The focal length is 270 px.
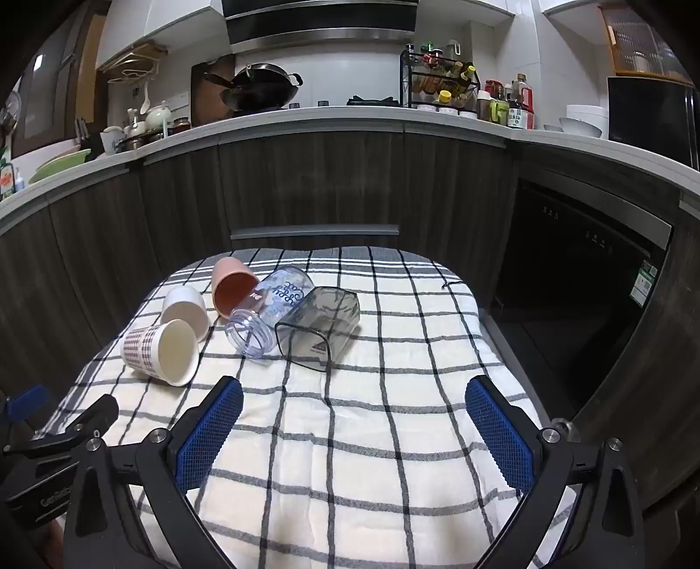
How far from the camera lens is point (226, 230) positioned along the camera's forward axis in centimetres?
86.1

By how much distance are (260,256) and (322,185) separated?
0.374 metres

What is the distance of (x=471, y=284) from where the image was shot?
99.3 cm

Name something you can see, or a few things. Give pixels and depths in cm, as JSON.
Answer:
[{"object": "houndstooth paper cup", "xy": [160, 351], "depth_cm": 22.3}, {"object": "dark appliance", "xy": [582, 280], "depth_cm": 48.7}, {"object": "white cup", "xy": [186, 311], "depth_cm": 29.2}, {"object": "smoky square cup", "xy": [320, 326], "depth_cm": 26.6}, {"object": "small table", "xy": [430, 350], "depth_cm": 31.5}, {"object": "pink cup", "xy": [232, 285], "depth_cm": 35.7}]

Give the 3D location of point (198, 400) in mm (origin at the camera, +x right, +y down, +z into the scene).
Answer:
(-168, 106, 241)

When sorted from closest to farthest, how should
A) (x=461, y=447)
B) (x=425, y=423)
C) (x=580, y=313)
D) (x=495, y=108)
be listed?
(x=461, y=447), (x=425, y=423), (x=580, y=313), (x=495, y=108)

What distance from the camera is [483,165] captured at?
0.739 m

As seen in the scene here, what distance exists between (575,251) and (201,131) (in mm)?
1145

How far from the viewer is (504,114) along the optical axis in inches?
28.54

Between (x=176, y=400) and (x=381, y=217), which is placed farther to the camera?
(x=381, y=217)

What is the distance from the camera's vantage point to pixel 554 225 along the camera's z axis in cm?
58.2

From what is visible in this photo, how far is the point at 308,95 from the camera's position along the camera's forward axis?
104.6 centimetres

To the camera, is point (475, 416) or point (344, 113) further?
point (344, 113)

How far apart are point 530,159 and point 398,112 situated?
1.443ft

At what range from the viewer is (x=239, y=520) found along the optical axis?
0.142 m

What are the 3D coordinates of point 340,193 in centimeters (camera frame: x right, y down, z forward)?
(-4.6, -34.2, 81.1)

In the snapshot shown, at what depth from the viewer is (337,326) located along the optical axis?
0.922 ft

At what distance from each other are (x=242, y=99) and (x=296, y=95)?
40.3 cm
